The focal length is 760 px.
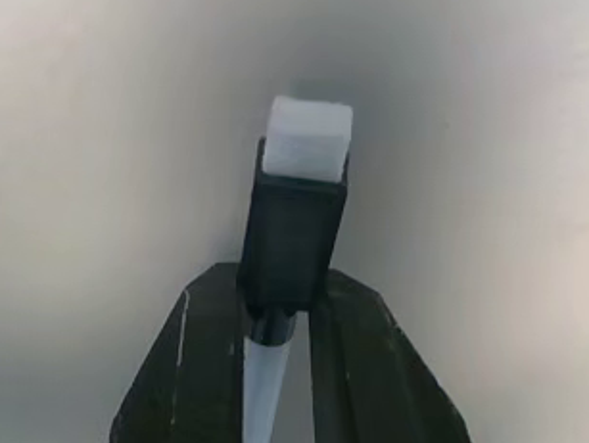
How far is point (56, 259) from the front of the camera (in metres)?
0.131

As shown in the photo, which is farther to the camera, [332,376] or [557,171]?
[557,171]

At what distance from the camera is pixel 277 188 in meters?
0.102

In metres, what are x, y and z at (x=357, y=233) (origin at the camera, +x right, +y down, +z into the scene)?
(0.011, 0.002, 0.139)

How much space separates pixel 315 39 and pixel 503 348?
3.00 inches

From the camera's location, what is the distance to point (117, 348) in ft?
0.466

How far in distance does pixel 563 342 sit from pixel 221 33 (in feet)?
0.309

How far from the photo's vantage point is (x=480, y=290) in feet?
0.493

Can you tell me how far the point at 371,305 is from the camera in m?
0.113

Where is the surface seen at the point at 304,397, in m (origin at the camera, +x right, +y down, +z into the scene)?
(0.002, 0.034, 0.148)

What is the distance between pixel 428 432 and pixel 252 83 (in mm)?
62

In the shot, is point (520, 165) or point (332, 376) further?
point (520, 165)

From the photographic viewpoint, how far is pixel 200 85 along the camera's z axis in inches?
4.77

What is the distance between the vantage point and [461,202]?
5.52 inches

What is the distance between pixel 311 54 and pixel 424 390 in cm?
5.6

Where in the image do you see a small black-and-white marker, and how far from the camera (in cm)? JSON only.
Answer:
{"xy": [300, 204], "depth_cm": 10.4}

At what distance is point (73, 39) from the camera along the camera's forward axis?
11.4 cm

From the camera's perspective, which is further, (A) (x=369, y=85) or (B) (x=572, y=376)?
(B) (x=572, y=376)
